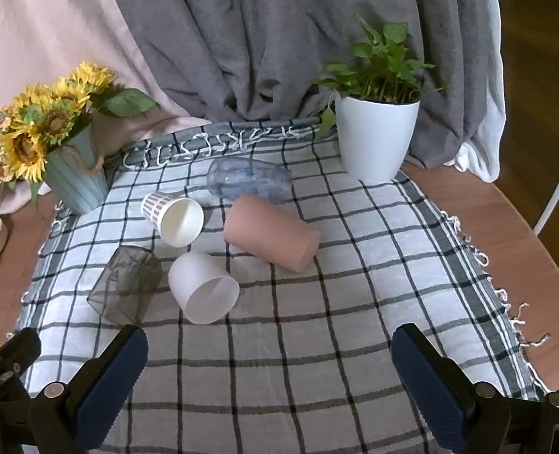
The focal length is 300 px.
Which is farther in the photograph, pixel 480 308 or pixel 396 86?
pixel 396 86

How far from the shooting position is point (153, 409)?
0.831 feet

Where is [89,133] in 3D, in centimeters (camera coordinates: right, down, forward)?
(-33.2, -17.0, 43.0)

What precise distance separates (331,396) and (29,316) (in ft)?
1.484

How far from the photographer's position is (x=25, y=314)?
13.10 inches

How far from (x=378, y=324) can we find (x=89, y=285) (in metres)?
0.400

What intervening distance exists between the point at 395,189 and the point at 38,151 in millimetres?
567

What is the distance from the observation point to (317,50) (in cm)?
51.5

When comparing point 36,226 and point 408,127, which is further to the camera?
point 36,226

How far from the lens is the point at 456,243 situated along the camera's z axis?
1.247 ft

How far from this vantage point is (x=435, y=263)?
14.41 inches

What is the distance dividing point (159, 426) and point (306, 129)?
581mm

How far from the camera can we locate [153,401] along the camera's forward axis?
26.0cm

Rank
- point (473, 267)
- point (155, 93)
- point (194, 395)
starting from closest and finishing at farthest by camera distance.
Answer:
point (194, 395), point (473, 267), point (155, 93)

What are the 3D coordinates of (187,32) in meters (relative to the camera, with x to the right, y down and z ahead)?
(-0.154, -0.339, 0.420)

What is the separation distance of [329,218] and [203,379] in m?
0.284

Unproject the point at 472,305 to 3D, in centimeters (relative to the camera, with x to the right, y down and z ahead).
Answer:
(24.6, 9.6, 31.3)

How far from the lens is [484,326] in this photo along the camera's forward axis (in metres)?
0.289

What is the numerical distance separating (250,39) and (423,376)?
571 millimetres

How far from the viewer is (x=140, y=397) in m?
0.262

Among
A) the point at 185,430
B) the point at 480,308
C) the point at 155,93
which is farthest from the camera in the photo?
the point at 155,93

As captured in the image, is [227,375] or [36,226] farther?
[36,226]

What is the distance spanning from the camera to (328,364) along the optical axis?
286mm
